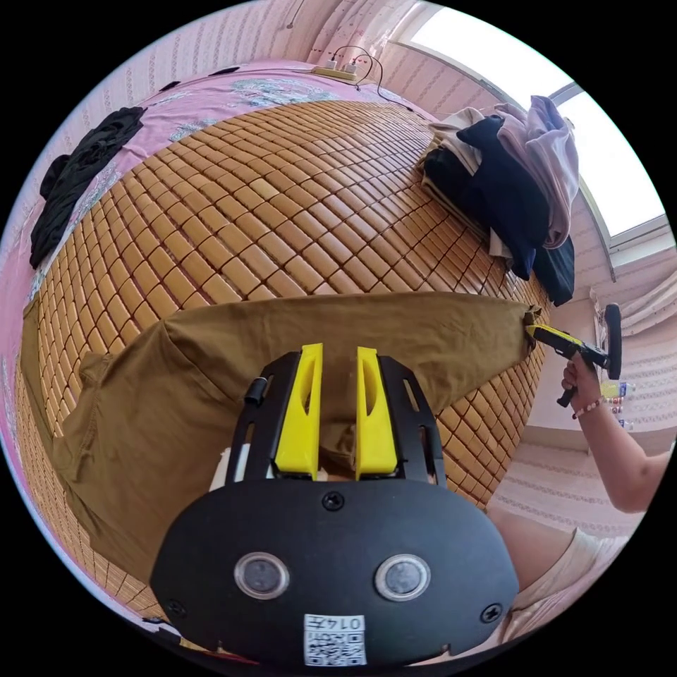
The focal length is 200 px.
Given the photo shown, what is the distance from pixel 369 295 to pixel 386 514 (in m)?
0.219

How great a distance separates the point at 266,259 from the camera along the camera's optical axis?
21.2 cm

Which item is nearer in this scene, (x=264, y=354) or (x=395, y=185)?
(x=264, y=354)

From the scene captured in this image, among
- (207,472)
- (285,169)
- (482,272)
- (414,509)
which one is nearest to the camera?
(414,509)

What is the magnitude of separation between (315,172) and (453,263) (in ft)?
0.933

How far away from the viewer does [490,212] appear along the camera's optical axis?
26.4 cm

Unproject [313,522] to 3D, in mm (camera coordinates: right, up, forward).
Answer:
(-8, -47, 40)

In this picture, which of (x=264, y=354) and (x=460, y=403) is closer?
(x=264, y=354)

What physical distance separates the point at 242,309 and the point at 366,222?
21.5 centimetres

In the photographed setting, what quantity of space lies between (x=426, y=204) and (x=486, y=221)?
0.445 ft

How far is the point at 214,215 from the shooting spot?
0.195 metres

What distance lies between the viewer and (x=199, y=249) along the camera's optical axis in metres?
0.187

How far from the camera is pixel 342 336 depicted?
221mm

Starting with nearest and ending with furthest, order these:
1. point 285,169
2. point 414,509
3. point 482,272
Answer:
1. point 414,509
2. point 285,169
3. point 482,272

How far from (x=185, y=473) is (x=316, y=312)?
23.4cm

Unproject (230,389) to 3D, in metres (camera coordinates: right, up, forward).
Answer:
(-0.112, -0.045, 0.178)

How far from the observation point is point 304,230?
0.757ft

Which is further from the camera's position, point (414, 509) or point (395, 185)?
point (395, 185)

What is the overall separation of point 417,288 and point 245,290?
0.751 ft

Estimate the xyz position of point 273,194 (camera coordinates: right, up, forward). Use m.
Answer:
(-0.097, 0.212, 0.224)

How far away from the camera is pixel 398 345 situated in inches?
9.33

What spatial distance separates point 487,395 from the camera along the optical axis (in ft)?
0.951

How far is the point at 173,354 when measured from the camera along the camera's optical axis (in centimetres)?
16.2
